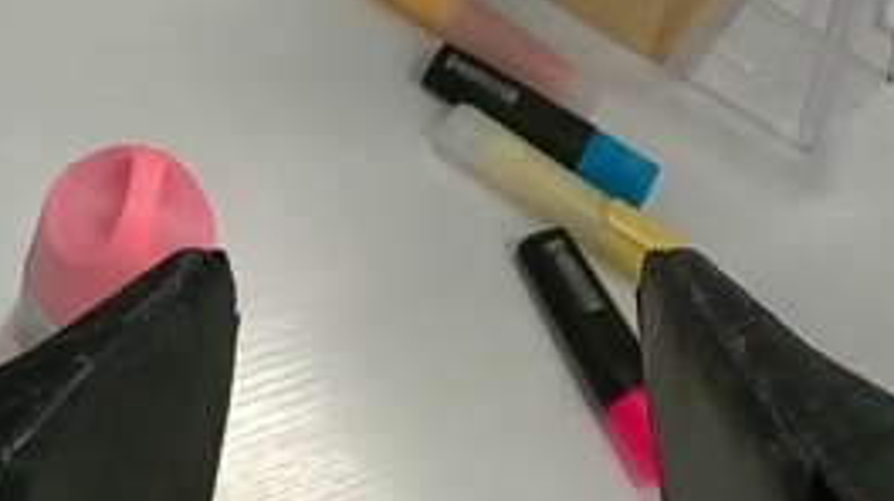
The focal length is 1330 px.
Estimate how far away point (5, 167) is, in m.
0.447
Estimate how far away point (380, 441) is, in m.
0.445
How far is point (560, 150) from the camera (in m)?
0.542
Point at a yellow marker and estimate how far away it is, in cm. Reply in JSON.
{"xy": [462, 143], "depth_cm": 52.8}
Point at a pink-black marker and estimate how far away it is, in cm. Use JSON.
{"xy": [597, 343], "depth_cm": 48.9}
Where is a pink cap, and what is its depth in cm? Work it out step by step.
Position in the image: (123, 208)
Edges: (23, 267), (191, 179)
Size in pixels = √((191 − 23)² + (267 − 179)²) = 190 px
Actual size ≈ 4.5 cm
Distance from the camera = focal length × actual size ÷ size in pixels = 1330 × 4.5 ÷ 190 = 31.5 cm
